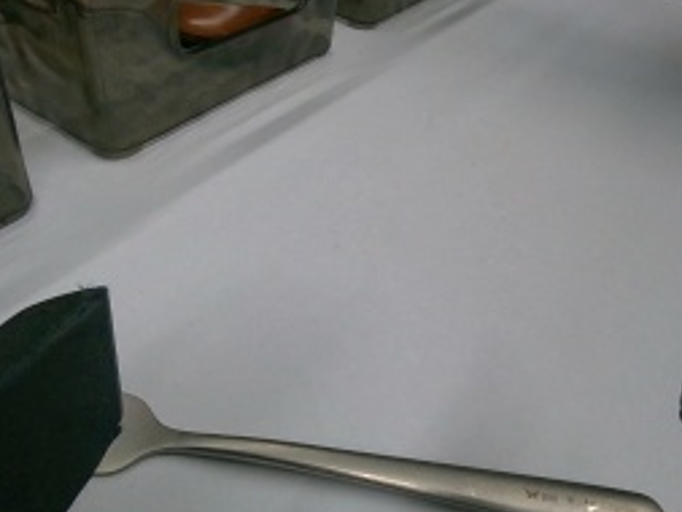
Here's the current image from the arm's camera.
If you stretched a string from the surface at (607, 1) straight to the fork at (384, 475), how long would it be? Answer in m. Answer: approx 0.433m
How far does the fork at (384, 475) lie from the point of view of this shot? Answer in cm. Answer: Somewhere near 14.8cm.
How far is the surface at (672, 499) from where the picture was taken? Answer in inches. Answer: Its depth is about 6.2in.
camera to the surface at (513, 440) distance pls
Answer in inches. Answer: I'd estimate 6.4in.
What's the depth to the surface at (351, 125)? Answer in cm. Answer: Maybe 27.0cm.
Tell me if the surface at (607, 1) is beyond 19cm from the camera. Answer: Yes
